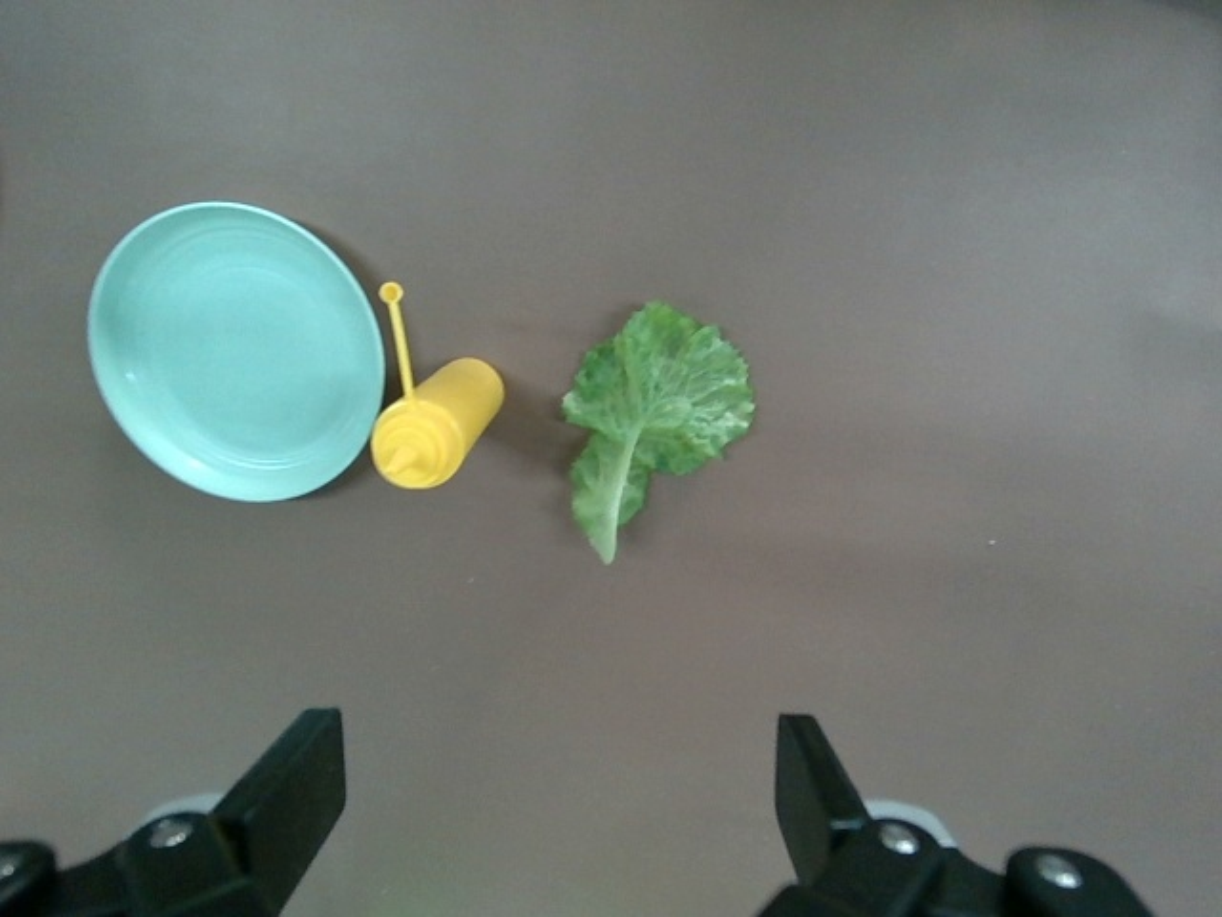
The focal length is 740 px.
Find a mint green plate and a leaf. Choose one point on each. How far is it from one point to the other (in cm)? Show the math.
Mint green plate: pixel (235, 342), depth: about 50.5 cm
Leaf: pixel (663, 396), depth: about 49.1 cm
Gap in the image plane: about 29.5 cm
Depth gap = 50.5 - 49.1 = 1.4 cm
Distance = sqrt(gap in the image plane^2 + depth gap^2) = sqrt(29.5^2 + 1.4^2) = 29.5 cm
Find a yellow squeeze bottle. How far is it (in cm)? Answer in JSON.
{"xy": [430, 428], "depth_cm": 37.0}
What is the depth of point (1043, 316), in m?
0.483
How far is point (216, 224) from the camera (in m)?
0.472
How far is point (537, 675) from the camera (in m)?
0.573
